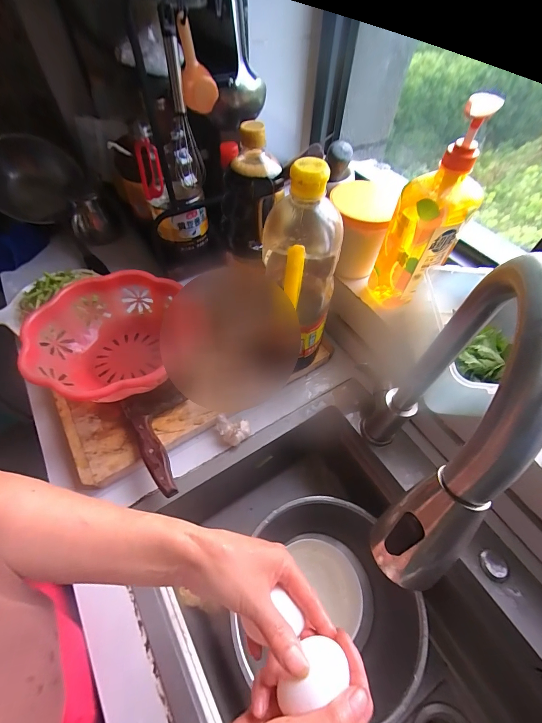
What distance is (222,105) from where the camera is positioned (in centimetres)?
52.9

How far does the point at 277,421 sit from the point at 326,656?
325 millimetres

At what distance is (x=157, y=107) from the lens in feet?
1.758

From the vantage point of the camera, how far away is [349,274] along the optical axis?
58.3cm

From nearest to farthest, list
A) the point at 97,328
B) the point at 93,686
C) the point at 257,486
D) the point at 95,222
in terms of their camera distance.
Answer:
the point at 93,686 < the point at 97,328 < the point at 257,486 < the point at 95,222

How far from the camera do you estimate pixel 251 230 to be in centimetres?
56.4

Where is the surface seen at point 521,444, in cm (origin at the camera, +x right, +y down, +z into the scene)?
(12.6, 4.2, 15.8)

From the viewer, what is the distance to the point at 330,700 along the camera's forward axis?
21.7cm

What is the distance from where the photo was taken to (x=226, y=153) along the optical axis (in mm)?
685

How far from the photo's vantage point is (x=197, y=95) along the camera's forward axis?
52.4 cm

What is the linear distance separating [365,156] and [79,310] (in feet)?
2.935

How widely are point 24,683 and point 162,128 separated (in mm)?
770

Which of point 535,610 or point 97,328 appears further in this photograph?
point 97,328

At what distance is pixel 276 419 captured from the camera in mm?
541

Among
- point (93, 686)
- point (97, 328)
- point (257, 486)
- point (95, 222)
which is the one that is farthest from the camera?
point (95, 222)

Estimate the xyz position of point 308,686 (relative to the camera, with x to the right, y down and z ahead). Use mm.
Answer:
(27, 231, 224)

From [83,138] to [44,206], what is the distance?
19.0cm

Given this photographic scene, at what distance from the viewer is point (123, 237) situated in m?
0.803

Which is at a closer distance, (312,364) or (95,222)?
(312,364)

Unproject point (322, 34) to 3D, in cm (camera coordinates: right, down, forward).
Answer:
(10.7, -68.3, 65.7)

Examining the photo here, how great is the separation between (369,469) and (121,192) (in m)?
0.803

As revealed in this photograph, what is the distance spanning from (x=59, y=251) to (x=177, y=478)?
26.53 inches

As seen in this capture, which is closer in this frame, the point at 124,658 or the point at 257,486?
the point at 124,658
